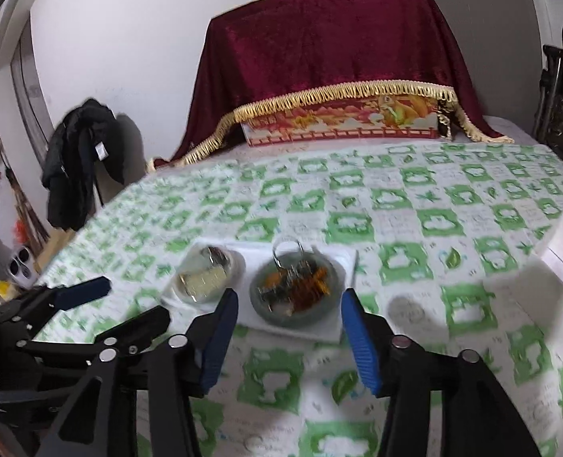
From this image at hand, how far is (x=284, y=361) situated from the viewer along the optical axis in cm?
14.9

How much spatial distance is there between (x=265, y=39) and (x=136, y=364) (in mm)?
482

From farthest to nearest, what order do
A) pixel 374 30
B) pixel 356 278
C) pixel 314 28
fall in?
pixel 314 28
pixel 374 30
pixel 356 278

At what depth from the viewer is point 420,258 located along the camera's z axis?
0.181 metres

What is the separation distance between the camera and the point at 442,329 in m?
0.131

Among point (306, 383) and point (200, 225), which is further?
point (200, 225)

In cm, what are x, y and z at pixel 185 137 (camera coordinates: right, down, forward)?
(-22.4, -21.2, 51.3)

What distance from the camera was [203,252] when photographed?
23.9 cm

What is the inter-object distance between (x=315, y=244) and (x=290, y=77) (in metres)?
0.332

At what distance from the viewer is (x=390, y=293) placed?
16.6cm

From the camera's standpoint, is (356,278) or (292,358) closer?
(292,358)

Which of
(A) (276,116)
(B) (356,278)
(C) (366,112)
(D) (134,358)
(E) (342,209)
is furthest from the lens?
(A) (276,116)

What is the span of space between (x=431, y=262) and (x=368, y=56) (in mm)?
353

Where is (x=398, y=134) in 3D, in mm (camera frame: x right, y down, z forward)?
(216, -176, 399)

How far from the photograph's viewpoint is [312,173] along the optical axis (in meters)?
0.332

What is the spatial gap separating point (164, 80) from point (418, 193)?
2.927 feet

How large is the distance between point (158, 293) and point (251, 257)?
0.336 ft

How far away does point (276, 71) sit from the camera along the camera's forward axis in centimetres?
38.4

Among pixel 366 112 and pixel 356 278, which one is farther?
pixel 366 112

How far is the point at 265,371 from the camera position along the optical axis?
14.5 centimetres

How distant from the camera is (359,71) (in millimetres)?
344

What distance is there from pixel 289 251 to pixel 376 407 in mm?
143

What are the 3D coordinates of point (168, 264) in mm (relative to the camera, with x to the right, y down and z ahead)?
(-126, 39, 252)
